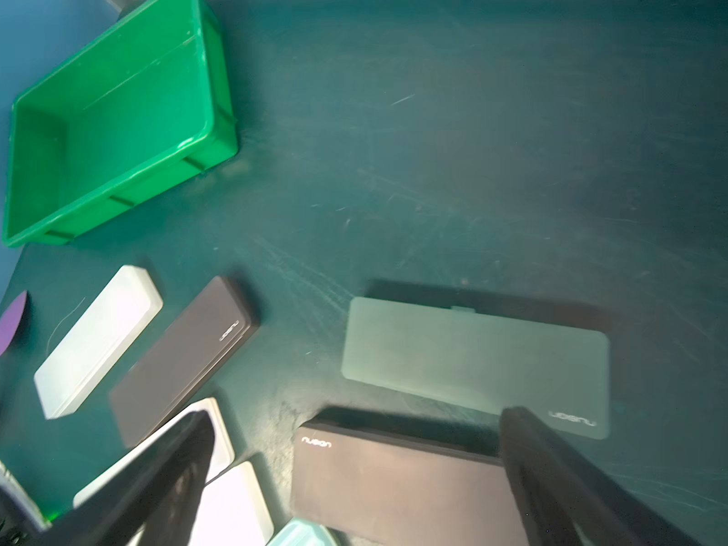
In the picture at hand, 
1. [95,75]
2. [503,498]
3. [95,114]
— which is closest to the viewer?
[503,498]

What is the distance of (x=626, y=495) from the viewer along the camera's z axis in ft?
0.22

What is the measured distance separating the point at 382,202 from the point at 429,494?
24.1cm

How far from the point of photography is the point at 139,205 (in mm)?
420

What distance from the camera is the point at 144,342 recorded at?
1.243 ft

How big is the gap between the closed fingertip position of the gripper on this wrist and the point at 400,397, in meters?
0.20

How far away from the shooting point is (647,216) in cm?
25.5

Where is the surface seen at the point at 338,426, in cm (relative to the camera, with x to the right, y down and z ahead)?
(-2.4, 12.9, 28.2)

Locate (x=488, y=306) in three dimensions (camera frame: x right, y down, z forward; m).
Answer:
(0.109, 0.027, 0.277)

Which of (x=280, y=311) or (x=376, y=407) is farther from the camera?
(x=280, y=311)

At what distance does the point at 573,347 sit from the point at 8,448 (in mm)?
707

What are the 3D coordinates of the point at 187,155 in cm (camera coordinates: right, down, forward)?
(-20.8, -12.9, 34.4)

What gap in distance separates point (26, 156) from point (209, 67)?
1.145 feet

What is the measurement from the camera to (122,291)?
0.37 metres

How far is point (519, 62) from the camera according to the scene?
30.1 centimetres

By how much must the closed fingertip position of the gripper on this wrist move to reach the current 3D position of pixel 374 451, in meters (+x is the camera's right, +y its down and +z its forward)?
(0.012, 0.090, 0.164)

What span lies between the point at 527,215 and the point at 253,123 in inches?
13.17

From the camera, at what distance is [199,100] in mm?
416

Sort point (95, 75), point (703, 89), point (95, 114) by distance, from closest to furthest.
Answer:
point (703, 89) → point (95, 75) → point (95, 114)

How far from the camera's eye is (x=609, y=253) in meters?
0.26

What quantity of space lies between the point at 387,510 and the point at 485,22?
0.44 meters

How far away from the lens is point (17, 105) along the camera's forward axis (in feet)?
1.44

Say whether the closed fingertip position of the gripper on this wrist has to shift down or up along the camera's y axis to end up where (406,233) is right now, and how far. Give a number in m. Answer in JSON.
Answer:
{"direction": "up", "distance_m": 0.085}

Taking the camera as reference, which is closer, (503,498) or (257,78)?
(503,498)

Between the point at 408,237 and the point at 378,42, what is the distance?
225mm

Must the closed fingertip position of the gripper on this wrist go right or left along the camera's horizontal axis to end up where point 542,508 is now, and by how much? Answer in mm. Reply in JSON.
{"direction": "right", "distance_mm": 51}

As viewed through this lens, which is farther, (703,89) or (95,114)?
(95,114)
